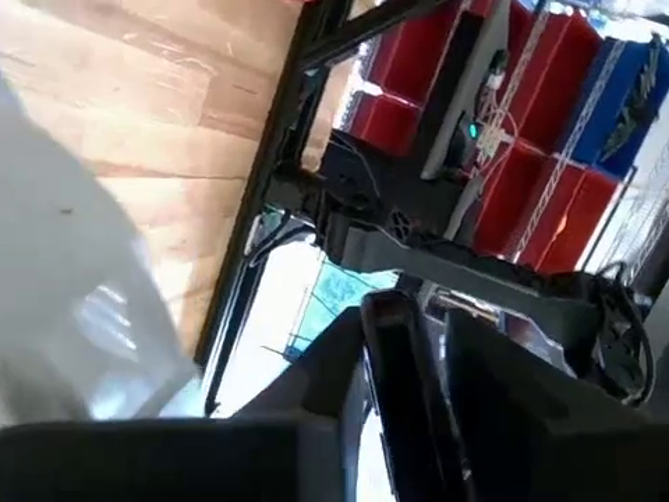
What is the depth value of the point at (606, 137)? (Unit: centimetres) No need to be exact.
176
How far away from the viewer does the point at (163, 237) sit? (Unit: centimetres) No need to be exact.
40
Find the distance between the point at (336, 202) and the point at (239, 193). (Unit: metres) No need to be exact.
0.10
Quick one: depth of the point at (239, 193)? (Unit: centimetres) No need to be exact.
48
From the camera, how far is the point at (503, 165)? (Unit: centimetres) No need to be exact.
199
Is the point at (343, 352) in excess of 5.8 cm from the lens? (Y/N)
Y.
